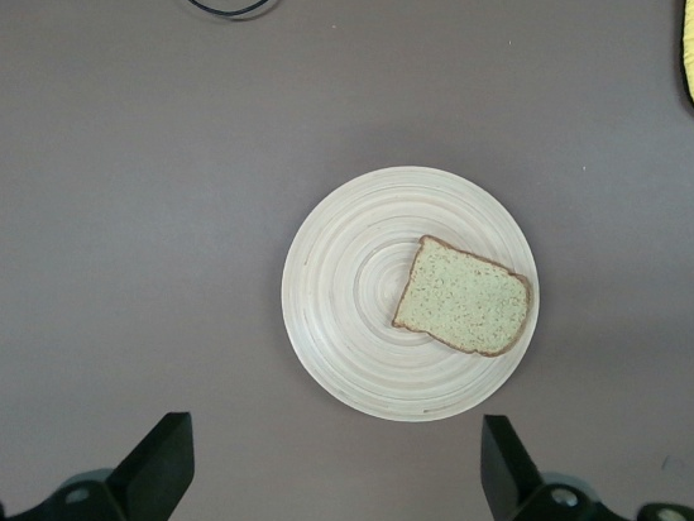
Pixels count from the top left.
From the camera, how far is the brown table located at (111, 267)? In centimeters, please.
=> Estimated at 64.5 cm.
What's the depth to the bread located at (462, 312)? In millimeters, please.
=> Close to 568 mm.
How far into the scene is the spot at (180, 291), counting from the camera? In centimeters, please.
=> Looks like 63.9 cm.
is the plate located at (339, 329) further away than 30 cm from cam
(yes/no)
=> Yes
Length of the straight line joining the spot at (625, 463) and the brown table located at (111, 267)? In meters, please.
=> Somewhere around 0.696 m.
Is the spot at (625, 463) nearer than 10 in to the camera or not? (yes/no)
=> No
